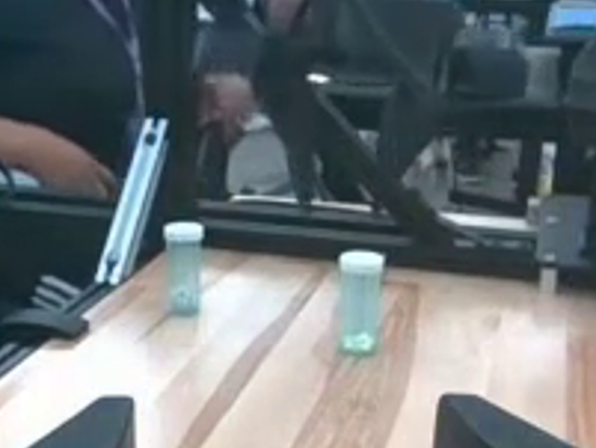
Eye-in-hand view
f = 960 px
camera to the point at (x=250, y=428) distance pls about 19.7 in
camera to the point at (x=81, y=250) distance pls about 32.8 in
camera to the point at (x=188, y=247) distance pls about 26.2 in
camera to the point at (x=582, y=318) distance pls about 26.5 in
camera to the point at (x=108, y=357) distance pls about 22.9 in
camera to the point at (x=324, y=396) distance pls about 21.5 in
